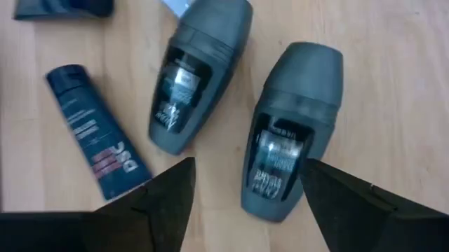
Operator: Where should a robot be, left or right of the black oval roll-on deodorant located at (299, 101), to pull it away from the side edge of the picture it's nearest?
A: left
B: right
Robot: A: left
Operator: Horizontally in the camera view, the space between the dark tube located at (121, 171) and the black oval roll-on deodorant located at (299, 101) lies on which side of the black oval roll-on deodorant located at (299, 101), right or left?
A: left
B: right
Robot: A: left
